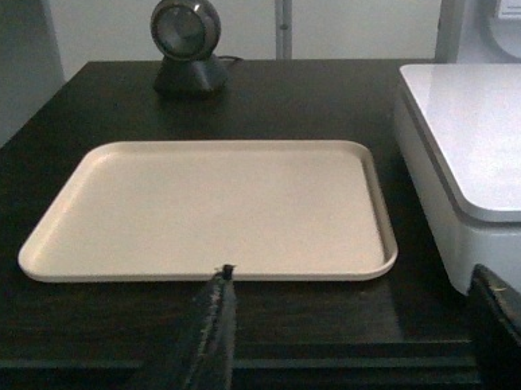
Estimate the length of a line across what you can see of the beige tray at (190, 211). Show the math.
Physical size ~ 30.1 cm
Edges: (47, 212), (385, 210)
Apparent size = sqrt((385 - 47)**2 + (212 - 210)**2) = 338 px
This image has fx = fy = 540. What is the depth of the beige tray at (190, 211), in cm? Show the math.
Distance from the camera = focal length * physical size / apparent size = 540 * 30.1 / 338 = 48.1 cm
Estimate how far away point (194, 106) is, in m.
0.71
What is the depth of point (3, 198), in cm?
52.2
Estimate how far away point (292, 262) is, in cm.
43.1
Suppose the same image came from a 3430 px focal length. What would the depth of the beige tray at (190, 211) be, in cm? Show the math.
Distance from the camera = focal length * physical size / apparent size = 3430 * 30.1 / 338 = 305.5 cm
